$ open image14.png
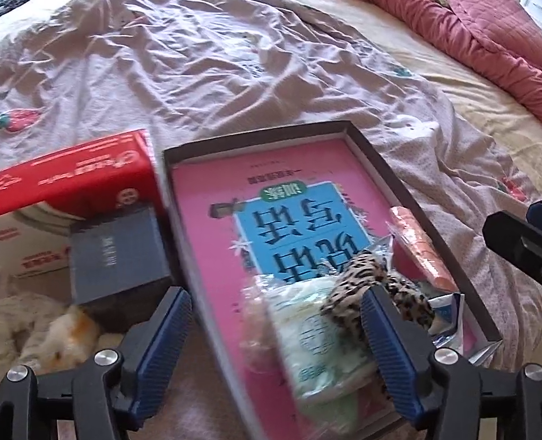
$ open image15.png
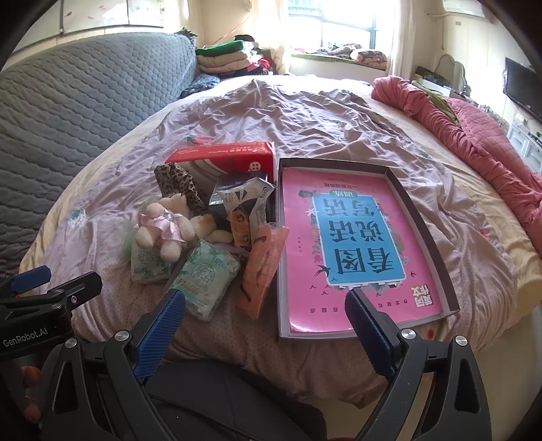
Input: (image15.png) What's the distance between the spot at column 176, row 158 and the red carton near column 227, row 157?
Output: Around 9.1 cm.
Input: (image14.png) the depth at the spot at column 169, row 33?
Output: Maybe 53.3 cm.
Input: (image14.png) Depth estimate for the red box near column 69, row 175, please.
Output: The depth is 22.5 cm.
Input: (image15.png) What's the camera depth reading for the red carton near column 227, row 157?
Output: Depth: 29.2 cm.
